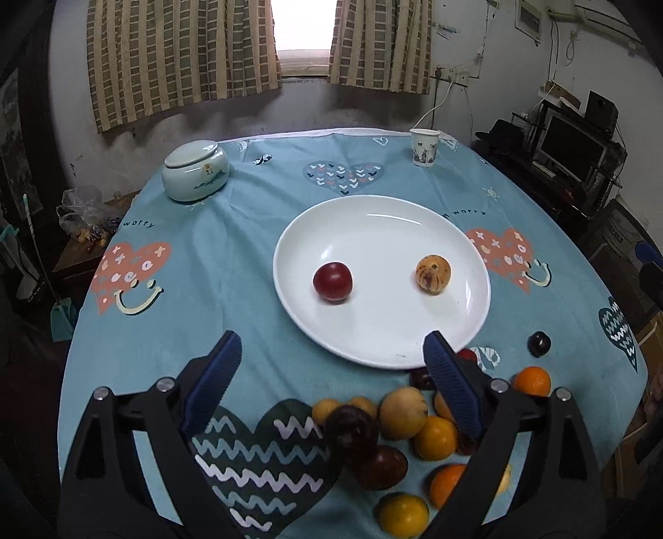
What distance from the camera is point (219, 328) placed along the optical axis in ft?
0.787

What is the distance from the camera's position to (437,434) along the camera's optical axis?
0.154 m

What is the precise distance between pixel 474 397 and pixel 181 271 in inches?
12.92

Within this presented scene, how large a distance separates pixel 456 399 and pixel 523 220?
1.610 ft

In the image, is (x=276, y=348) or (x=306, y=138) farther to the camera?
(x=306, y=138)

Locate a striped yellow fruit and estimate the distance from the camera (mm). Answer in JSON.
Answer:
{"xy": [433, 274], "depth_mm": 262}

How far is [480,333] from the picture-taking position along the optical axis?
24.9cm

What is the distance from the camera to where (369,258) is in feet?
1.038

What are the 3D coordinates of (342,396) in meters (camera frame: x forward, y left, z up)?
(0.203, -0.010, -0.117)

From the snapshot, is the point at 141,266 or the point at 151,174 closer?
the point at 141,266

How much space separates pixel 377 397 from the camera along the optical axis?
203mm

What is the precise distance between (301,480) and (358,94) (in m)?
1.258

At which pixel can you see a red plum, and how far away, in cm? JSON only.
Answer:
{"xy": [332, 281], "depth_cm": 24.5}

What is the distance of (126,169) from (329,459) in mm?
1403

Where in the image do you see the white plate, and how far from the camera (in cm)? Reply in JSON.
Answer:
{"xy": [289, 290], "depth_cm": 25.8}

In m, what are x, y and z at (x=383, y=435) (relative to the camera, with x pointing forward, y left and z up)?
(0.178, -0.044, -0.146)

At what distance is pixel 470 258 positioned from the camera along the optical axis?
29.7cm

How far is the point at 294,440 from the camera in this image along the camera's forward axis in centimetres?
17.2

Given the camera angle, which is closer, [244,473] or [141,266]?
[244,473]

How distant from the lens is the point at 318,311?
259 millimetres
